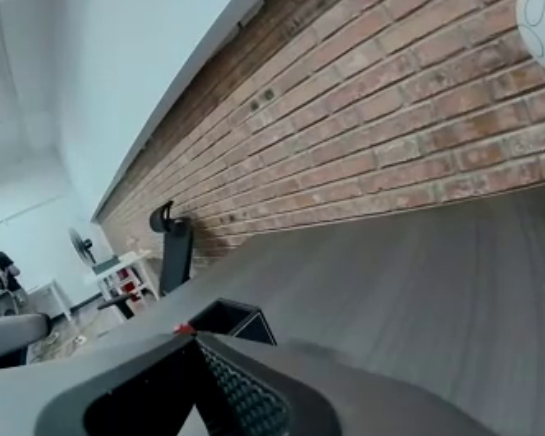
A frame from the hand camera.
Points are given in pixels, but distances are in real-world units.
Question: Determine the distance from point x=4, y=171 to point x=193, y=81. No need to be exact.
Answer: 434 cm

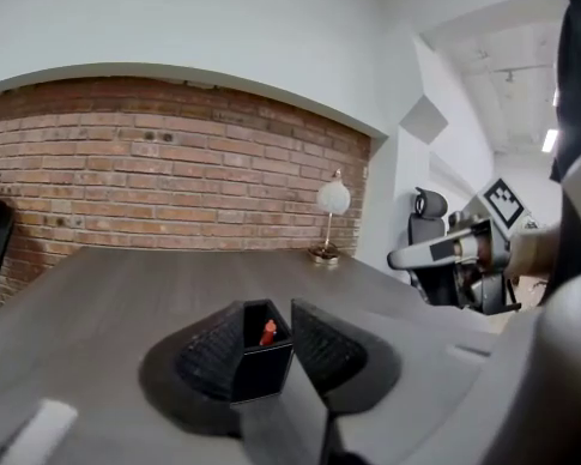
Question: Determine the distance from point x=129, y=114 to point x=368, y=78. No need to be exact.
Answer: 112 cm

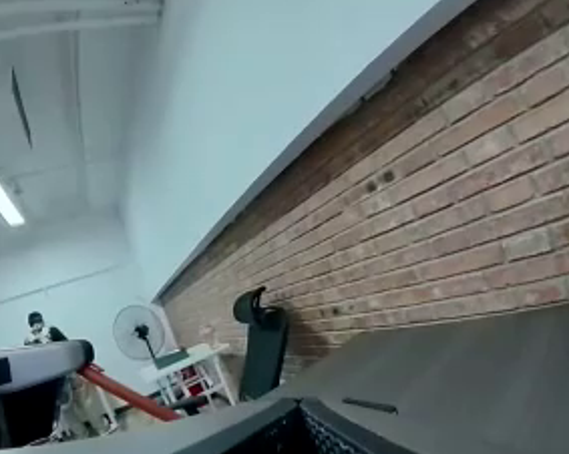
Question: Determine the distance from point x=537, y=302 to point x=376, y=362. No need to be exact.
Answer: 42 cm

